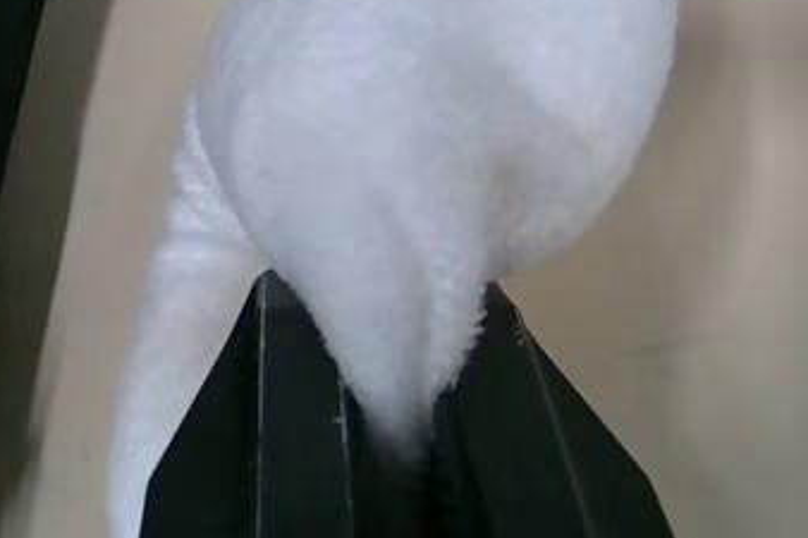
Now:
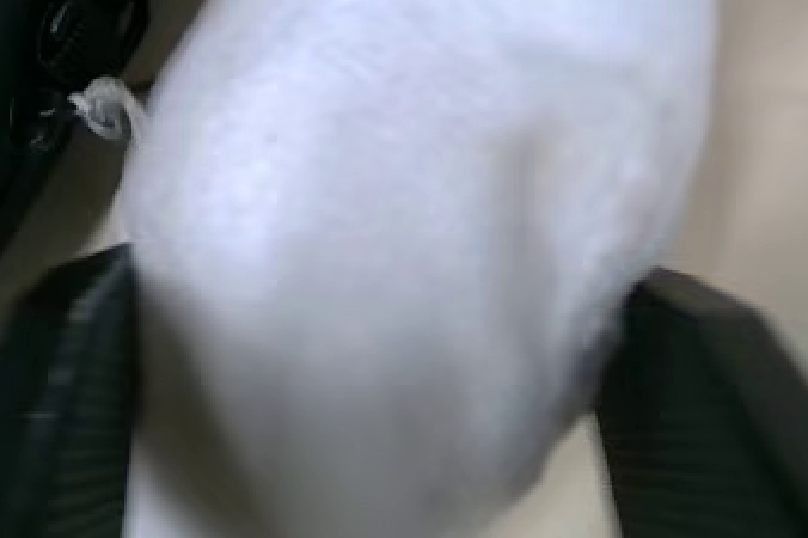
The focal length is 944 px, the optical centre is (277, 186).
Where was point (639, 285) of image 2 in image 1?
on the gripper
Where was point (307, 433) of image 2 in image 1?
out of view
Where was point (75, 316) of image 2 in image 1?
on the gripper
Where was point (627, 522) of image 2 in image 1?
on the gripper
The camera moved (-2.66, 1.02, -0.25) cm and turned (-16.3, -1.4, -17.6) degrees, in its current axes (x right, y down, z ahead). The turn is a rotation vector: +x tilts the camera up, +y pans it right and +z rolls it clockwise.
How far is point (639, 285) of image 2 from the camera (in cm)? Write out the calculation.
In image 1: it moves with the camera, so can't triangulate
Depth by eye ≈ 8.6 cm
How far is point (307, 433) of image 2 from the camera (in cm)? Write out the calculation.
In image 1: out of view, so can't triangulate
Depth by eye ≈ 8.2 cm
